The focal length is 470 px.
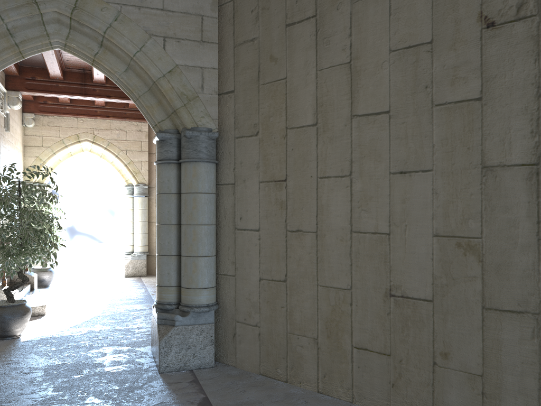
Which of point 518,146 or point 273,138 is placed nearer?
point 518,146

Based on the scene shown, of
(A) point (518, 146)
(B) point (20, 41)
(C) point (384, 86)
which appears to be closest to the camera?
(A) point (518, 146)

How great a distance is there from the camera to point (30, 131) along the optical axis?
27.1 ft

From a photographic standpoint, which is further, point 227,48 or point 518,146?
point 227,48

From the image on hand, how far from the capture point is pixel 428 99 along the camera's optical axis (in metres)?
2.46

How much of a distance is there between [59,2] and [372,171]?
2334 millimetres

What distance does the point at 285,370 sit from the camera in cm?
314

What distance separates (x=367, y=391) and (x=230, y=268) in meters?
1.33

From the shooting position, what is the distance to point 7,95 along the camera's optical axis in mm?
6558

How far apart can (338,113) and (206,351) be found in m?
1.92

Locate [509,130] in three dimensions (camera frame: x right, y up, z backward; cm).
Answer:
(112, 44, -220)

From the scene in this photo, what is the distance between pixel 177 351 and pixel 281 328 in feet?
2.63

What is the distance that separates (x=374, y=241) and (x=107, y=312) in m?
3.90

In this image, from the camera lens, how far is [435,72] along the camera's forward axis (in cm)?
244

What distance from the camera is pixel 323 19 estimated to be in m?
2.91

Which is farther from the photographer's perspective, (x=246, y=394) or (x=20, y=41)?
(x=20, y=41)

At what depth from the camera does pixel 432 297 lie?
8.06 feet

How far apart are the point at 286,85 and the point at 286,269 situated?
1.23m

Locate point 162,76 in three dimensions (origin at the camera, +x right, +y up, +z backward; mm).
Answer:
(-768, 1060, -3343)

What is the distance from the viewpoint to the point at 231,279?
3.48 meters

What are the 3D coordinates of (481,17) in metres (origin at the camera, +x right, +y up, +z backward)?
(1.03, 1.01, -2.28)

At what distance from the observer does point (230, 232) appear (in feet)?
11.4

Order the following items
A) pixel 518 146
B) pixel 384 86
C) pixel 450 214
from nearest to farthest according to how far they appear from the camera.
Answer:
pixel 518 146 < pixel 450 214 < pixel 384 86
